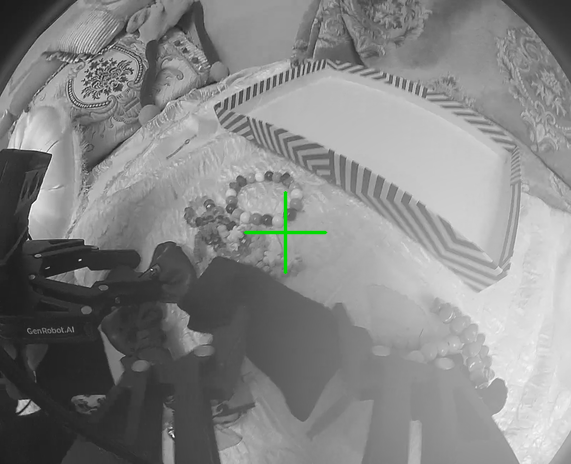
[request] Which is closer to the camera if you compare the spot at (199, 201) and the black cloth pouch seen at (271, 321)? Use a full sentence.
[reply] Measured from the camera, the closer of the spot at (199, 201) and the black cloth pouch seen at (271, 321) is the black cloth pouch seen at (271, 321).
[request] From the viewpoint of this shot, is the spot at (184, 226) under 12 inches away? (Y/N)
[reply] Y
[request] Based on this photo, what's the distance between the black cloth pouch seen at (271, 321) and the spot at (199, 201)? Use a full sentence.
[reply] From the black cloth pouch seen at (271, 321) to the spot at (199, 201) it is 5.4 inches.
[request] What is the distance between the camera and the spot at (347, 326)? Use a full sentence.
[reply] The range from the camera to the spot at (347, 326) is 3.8 inches.
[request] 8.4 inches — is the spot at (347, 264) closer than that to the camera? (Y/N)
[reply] Y
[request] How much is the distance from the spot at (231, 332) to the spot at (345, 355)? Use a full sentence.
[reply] The real-world distance between the spot at (231, 332) and the spot at (345, 355) is approximately 2.0 inches.
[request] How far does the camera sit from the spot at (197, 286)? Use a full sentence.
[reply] The camera sees the spot at (197, 286) at a depth of 5.0 inches.
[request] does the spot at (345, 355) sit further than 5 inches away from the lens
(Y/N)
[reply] N
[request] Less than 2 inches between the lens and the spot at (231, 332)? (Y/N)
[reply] N
